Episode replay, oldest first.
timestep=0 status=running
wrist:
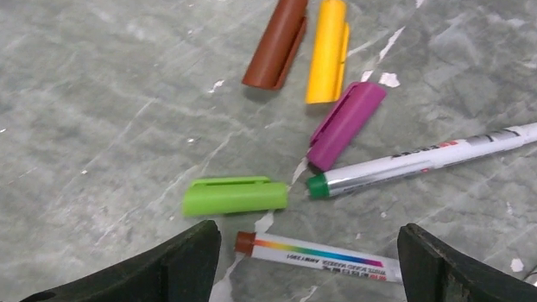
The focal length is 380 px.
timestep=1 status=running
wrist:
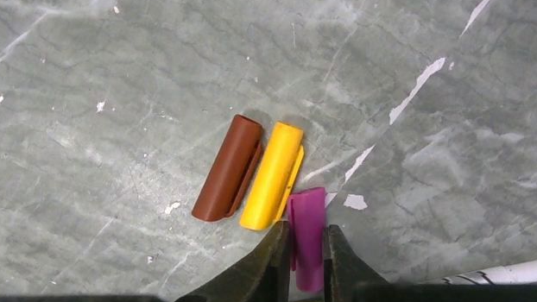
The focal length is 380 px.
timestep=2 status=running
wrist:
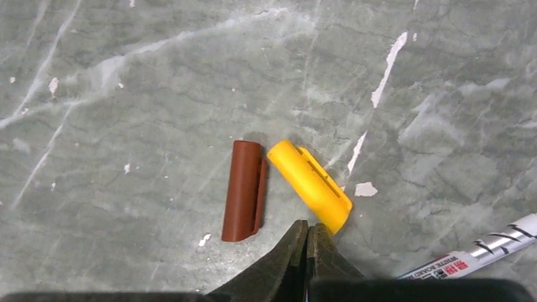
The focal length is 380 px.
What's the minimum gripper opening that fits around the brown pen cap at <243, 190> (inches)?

0.6 in.

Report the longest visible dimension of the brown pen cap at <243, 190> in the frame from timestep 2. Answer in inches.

1.6 in.

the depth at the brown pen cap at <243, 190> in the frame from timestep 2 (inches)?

5.9 in.

